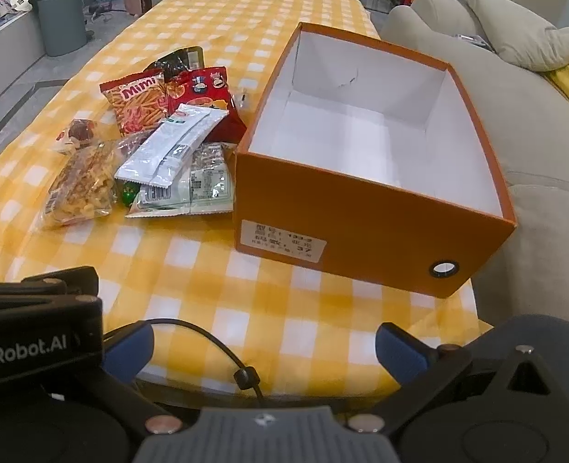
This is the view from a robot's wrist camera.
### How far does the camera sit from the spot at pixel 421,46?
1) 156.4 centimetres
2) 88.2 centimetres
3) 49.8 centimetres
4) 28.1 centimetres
2)

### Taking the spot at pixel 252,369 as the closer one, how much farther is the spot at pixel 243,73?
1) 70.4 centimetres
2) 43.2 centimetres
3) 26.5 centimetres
3)

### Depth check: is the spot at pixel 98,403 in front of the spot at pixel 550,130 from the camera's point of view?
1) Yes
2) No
1)

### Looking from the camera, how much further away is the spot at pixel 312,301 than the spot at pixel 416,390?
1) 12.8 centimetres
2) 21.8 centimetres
2)

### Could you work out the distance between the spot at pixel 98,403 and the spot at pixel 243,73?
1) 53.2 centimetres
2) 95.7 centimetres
1)

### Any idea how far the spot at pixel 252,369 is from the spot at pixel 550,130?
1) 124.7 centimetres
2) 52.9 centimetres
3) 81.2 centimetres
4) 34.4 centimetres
3)

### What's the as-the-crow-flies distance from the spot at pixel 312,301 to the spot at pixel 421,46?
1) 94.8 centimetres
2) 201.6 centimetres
1)

